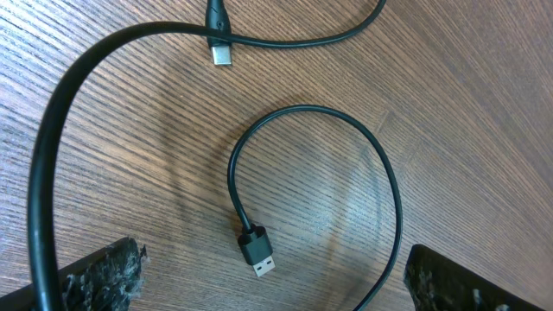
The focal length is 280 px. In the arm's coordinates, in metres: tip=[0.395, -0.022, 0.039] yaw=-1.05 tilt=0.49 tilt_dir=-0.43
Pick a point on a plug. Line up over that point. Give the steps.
Plug: pixel (254, 242)
Spot straight below the gripper: (236, 208)
Error right in the image: about 0.008 m
Error up in the image: about -0.018 m
Image right, in the arm's axes = (cos(yaw), sin(yaw)) = (cos(-1.05), sin(-1.05)) = (0.498, -0.867)
Image up, in the arm's axes = (-sin(yaw), cos(yaw)) = (0.867, 0.498)
Move = error right * image right + error up * image up = 0.008 * (0.498, -0.867) + (-0.018) * (0.867, 0.498) = (-0.012, -0.016) m
New position = tip + move = (0.395, -0.022) + (-0.012, -0.016) = (0.383, -0.038) m
Distance to move = sqrt((-0.012)^2 + (-0.016)^2) = 0.02000 m
Already lined up (within 0.02 m)? 0.02000 >= 0.02, so no
